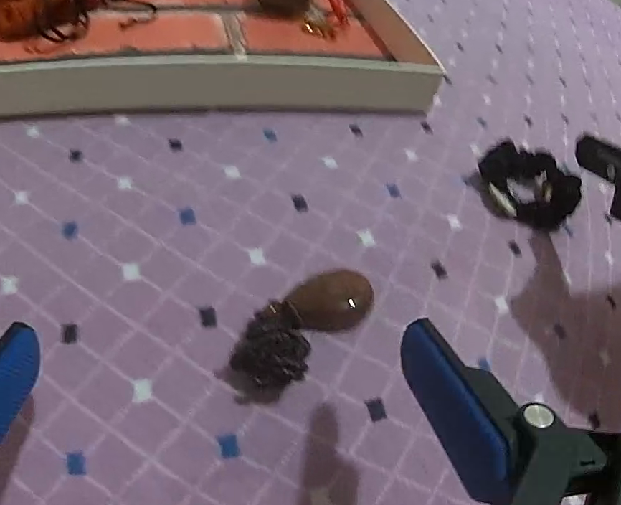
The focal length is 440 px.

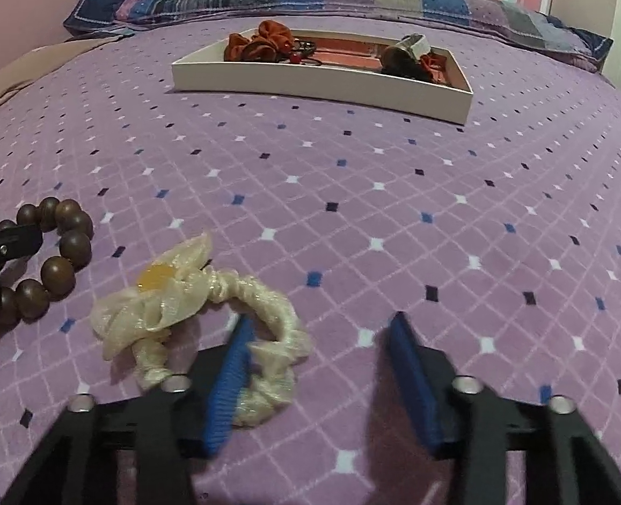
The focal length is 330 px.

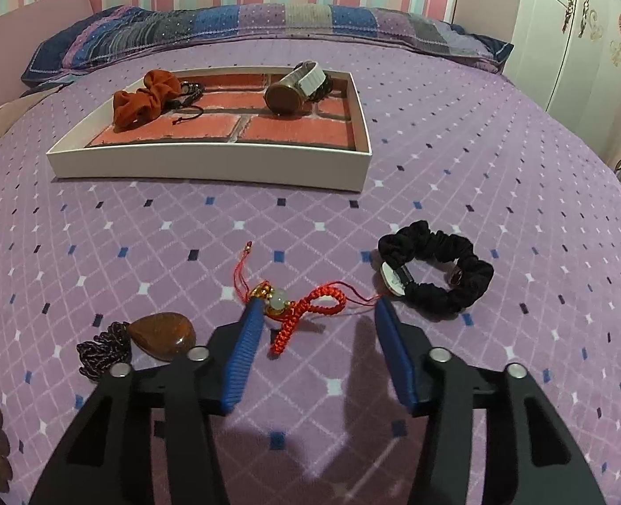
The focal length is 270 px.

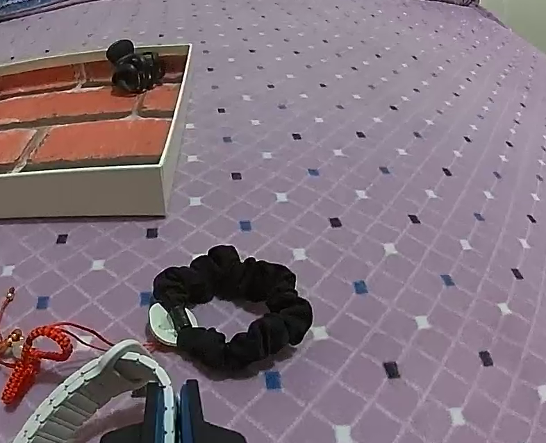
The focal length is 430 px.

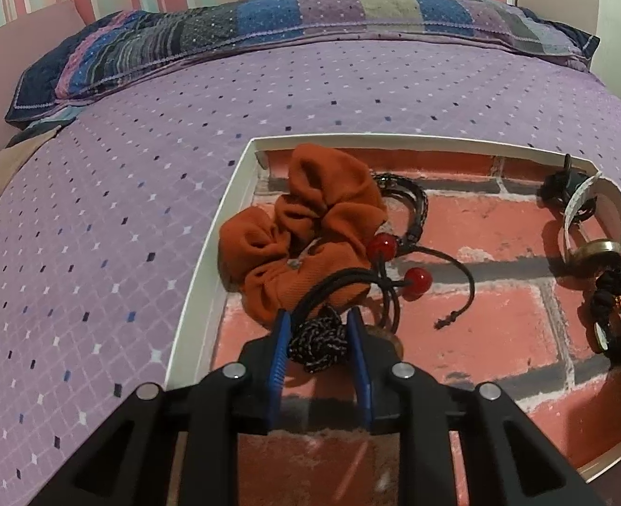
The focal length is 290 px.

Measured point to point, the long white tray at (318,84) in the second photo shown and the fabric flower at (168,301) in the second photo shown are 26.9 centimeters apart.
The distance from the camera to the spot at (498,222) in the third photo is 19.4 centimeters.
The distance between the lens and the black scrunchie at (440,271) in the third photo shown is 16.1 centimeters.
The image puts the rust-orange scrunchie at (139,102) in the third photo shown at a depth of 24.0 centimeters.
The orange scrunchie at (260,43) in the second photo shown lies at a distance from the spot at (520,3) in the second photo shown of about 168.6 centimeters.
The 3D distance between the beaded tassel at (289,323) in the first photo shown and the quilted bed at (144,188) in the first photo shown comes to 9.8 centimeters.
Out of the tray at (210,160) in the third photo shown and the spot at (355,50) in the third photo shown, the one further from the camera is the spot at (355,50) in the third photo shown.
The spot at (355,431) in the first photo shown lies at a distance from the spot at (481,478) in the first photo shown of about 8.0 centimeters.
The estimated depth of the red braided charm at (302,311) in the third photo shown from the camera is 12.1 centimeters.
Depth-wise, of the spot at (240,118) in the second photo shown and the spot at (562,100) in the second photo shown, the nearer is the spot at (240,118) in the second photo shown.
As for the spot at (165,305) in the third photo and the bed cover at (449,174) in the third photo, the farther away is the bed cover at (449,174) in the third photo.
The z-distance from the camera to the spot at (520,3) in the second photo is 108.3 centimeters.
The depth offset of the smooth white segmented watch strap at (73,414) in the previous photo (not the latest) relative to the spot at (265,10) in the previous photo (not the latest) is -58.5 centimeters.
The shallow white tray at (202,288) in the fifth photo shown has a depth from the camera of 14.0 centimeters.
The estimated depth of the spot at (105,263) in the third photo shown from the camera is 14.3 centimeters.
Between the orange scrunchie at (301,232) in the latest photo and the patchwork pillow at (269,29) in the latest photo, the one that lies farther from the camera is the patchwork pillow.
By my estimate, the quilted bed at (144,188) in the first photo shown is 19.5 centimeters from the camera.
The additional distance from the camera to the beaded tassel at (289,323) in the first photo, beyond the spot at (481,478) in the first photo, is 7.9 centimeters.
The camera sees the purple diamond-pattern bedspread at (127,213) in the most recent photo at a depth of 23.2 centimeters.
